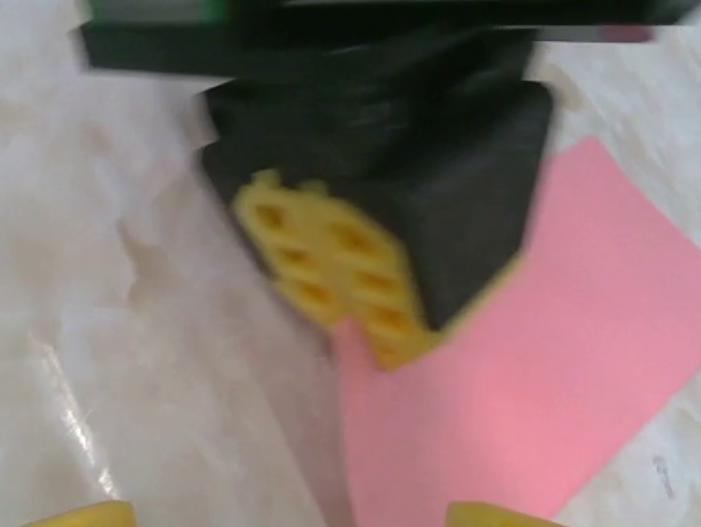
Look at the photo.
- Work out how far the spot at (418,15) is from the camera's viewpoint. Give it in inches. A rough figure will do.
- 3 inches.
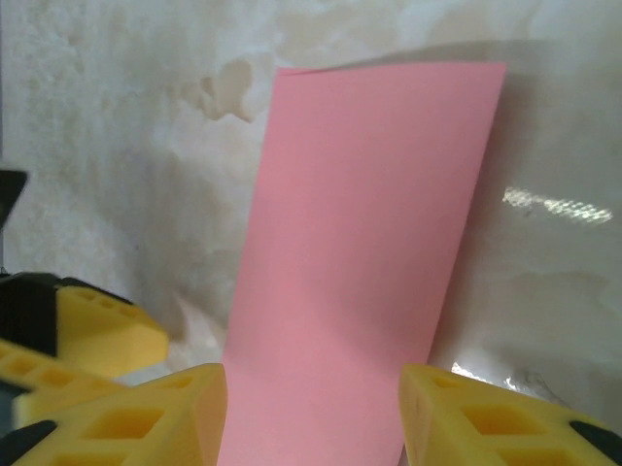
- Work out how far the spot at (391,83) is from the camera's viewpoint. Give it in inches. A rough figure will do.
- 5 inches.
